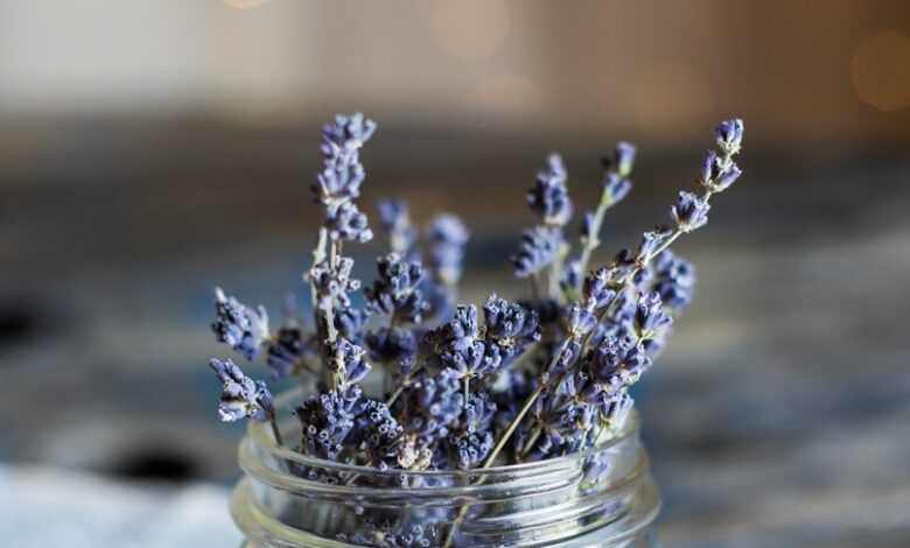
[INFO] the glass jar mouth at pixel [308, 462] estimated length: 0.07 meters
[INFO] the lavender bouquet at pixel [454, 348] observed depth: 0.27 meters
